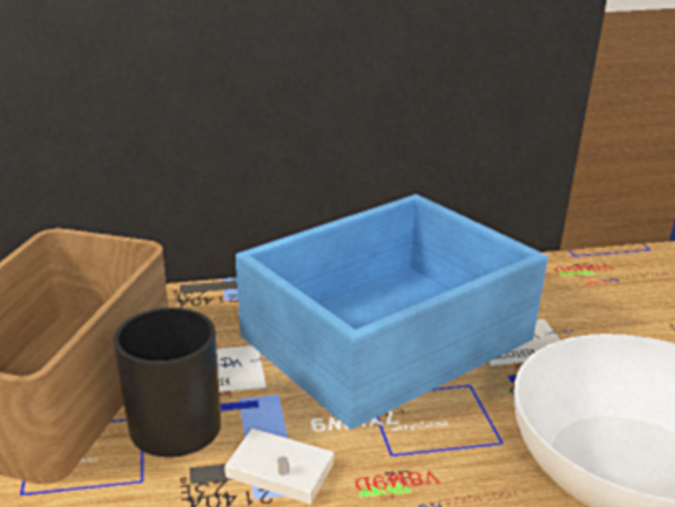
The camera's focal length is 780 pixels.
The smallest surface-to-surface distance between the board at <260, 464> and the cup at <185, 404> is 2.6 centimetres.
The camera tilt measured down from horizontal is 28 degrees.
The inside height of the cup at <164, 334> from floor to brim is 7.6 centimetres.
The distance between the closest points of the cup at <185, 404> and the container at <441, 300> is 6.9 centimetres.
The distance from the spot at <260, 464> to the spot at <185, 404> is 6.7 centimetres.
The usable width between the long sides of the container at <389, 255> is 14.0 centimetres.
